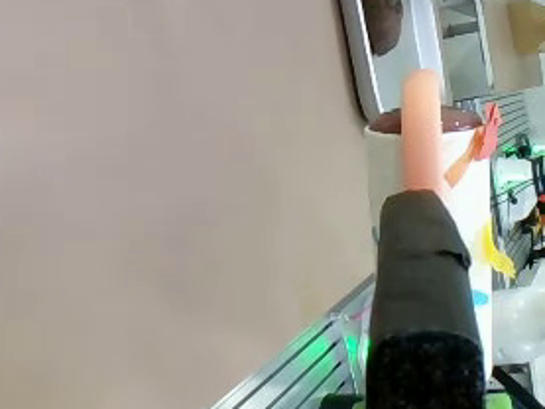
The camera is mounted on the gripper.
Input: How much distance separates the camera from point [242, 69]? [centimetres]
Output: From the lens, point [242, 69] is about 56.1 cm away.
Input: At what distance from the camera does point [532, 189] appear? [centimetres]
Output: The camera is separated from point [532, 189] by 219.5 cm.
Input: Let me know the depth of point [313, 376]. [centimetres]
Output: As far as I can tell, point [313, 376] is 90.6 cm from the camera.
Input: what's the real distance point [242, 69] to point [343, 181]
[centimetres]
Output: As the crow flies, point [242, 69] to point [343, 181] is 19.6 cm.
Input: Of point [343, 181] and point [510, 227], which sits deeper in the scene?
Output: Between point [510, 227] and point [343, 181], the one that lies farther from the camera is point [510, 227].
